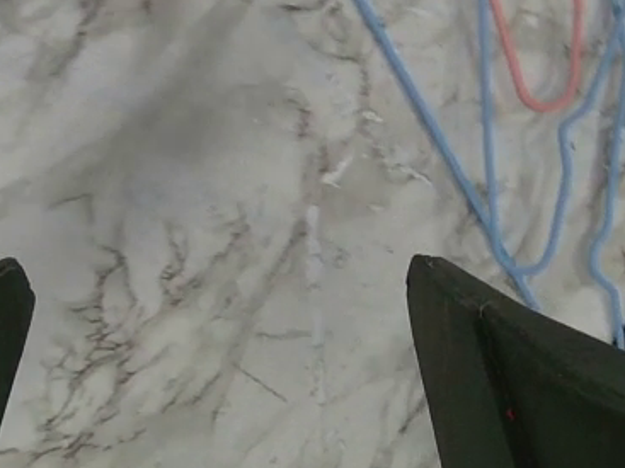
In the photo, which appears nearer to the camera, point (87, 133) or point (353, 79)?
point (87, 133)

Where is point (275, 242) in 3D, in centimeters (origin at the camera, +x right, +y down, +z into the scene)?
(-1.7, 0.3, 29.8)

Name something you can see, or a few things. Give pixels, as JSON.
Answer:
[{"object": "hangers", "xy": [499, 28]}]

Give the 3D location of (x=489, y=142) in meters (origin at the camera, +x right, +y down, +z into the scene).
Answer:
(0.080, -0.042, 0.310)

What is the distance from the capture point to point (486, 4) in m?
0.324

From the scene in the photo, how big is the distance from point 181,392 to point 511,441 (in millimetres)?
210

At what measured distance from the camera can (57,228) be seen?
0.866 ft

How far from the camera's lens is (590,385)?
82 mm

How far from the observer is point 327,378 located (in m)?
0.313

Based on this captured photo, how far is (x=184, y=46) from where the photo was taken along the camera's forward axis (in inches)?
10.87

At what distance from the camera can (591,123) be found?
354 mm

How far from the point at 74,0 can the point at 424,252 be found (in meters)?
0.194

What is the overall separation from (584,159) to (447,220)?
0.086 metres

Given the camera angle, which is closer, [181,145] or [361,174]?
[181,145]

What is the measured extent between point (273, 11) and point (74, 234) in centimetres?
12.9

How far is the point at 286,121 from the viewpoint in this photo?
0.295 m

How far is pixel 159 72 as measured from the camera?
0.273m

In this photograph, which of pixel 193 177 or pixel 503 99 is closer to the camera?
pixel 193 177
